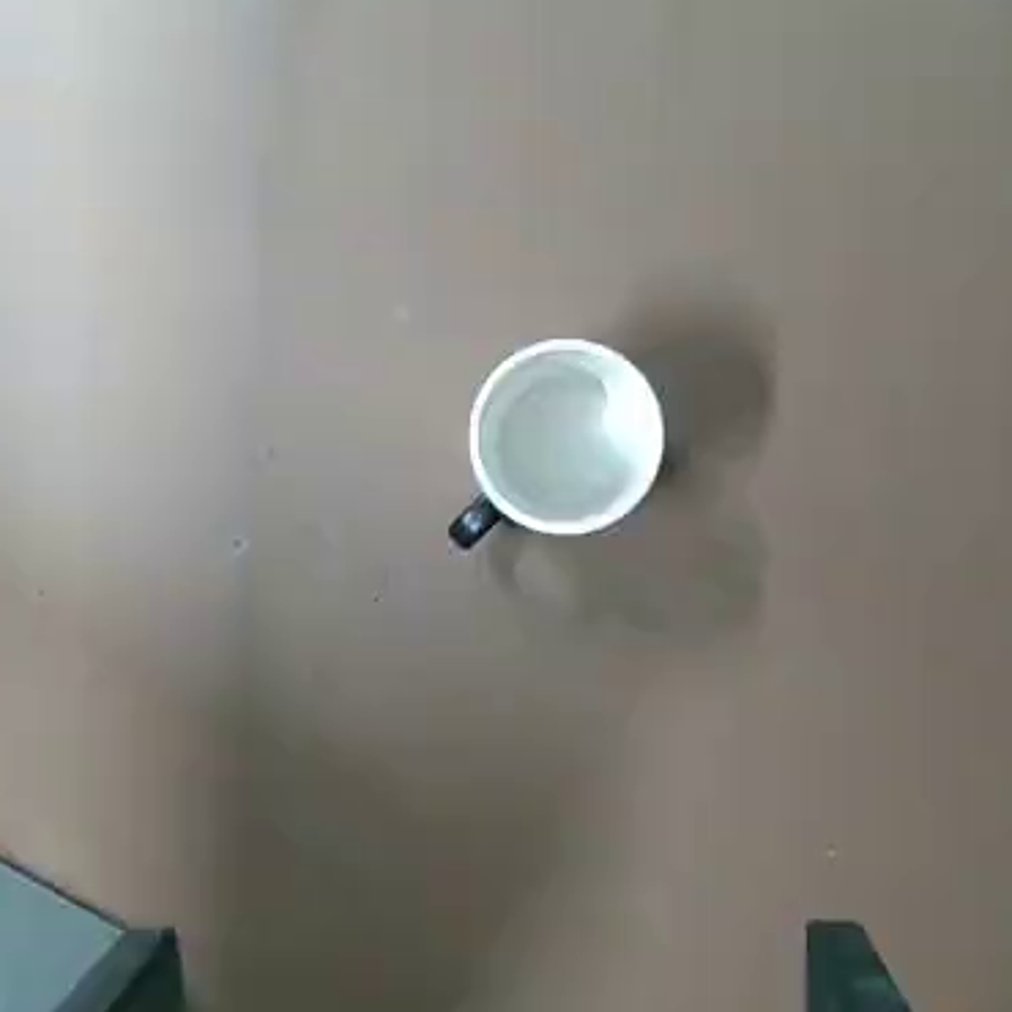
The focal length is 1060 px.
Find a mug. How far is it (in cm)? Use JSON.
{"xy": [567, 414], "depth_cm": 59.4}
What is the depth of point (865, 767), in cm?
62.0
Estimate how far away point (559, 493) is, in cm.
59.0
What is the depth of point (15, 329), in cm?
59.0
